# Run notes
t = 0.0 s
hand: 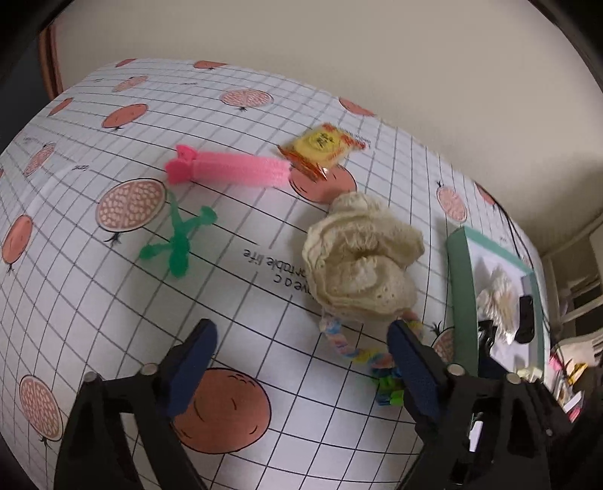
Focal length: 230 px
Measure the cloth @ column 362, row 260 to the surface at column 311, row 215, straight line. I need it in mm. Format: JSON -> {"estimate_mm": 79}
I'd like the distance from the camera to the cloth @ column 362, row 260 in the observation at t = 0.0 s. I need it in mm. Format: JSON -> {"estimate_mm": 132}
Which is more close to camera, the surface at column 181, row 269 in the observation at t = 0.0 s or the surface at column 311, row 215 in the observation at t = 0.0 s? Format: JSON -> {"estimate": "surface at column 181, row 269 in the observation at t = 0.0 s"}
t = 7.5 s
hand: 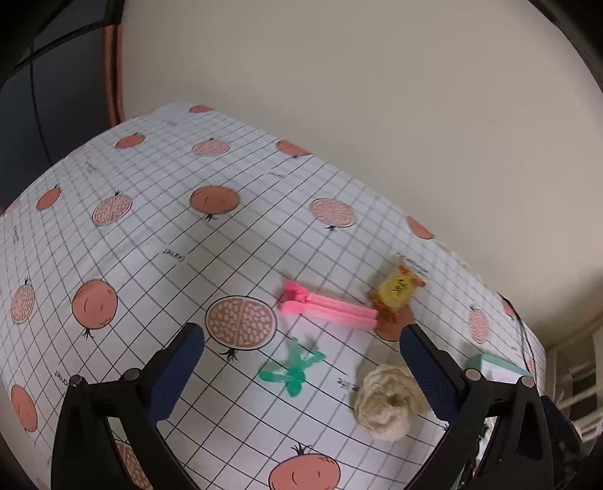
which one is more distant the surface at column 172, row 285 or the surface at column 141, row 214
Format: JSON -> {"estimate": "surface at column 141, row 214"}
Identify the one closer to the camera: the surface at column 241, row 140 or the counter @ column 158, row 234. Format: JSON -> {"estimate": "counter @ column 158, row 234"}
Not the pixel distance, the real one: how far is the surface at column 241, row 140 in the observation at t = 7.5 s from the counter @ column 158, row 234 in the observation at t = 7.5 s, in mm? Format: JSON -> {"estimate_mm": 263}
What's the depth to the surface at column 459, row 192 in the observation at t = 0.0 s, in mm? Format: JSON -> {"estimate_mm": 294}
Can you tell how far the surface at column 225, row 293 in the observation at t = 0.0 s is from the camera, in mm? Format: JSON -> {"estimate_mm": 152}
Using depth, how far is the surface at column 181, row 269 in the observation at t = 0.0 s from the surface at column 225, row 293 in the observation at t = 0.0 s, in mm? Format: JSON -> {"estimate_mm": 36}
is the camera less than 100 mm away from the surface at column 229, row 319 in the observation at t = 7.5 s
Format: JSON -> {"estimate": false}
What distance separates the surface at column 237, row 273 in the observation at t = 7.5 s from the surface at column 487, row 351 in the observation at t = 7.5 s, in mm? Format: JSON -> {"estimate_mm": 421}
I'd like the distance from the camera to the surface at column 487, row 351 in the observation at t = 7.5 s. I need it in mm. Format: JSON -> {"estimate_mm": 279}
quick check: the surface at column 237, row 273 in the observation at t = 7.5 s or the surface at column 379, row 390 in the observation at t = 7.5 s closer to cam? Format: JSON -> {"estimate": "surface at column 379, row 390 in the observation at t = 7.5 s"}
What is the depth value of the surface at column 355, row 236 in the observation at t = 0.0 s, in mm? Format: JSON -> {"estimate_mm": 148}
